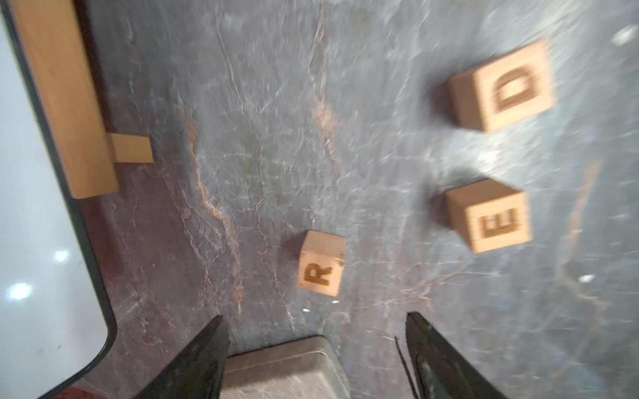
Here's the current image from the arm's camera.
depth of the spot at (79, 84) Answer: That's 11.6 cm.
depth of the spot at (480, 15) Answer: That's 12.5 cm.
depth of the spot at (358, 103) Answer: That's 14.7 cm.
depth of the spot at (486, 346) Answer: That's 19.1 cm.
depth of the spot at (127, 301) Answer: That's 23.7 cm.
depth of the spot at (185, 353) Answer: That's 7.3 cm.
